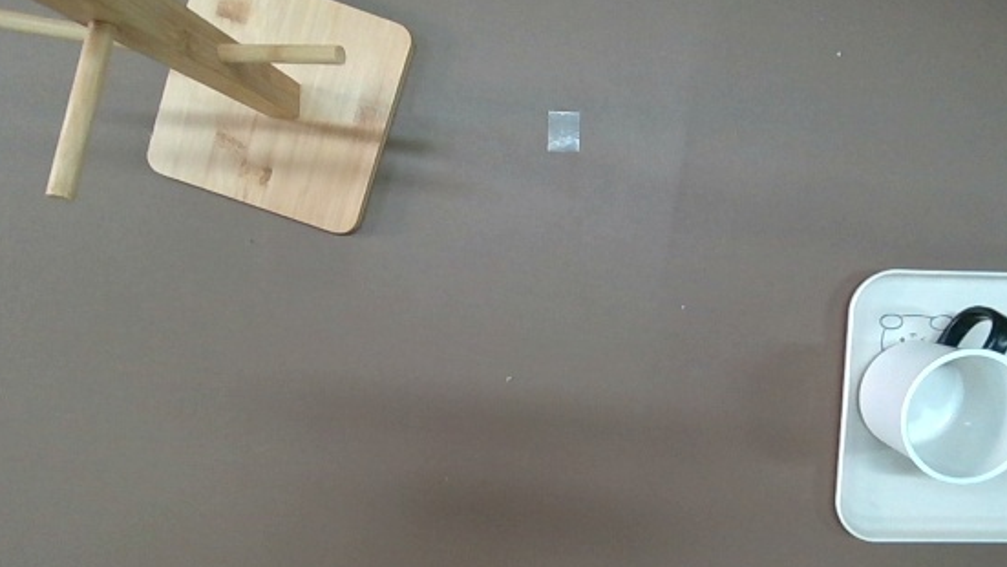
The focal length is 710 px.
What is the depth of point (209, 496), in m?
0.557
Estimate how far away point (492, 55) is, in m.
0.524
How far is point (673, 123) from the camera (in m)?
0.533
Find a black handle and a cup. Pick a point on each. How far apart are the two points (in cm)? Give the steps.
Black handle: at (1000, 331), depth: about 52.1 cm
Cup: at (949, 405), depth: about 56.5 cm
Difference across the image: about 5.9 cm
Depth difference = 56.5 - 52.1 = 4.4 cm
Distance = sqrt(difference across the image^2 + depth difference^2) = sqrt(5.9^2 + 4.4^2) = 7.4 cm
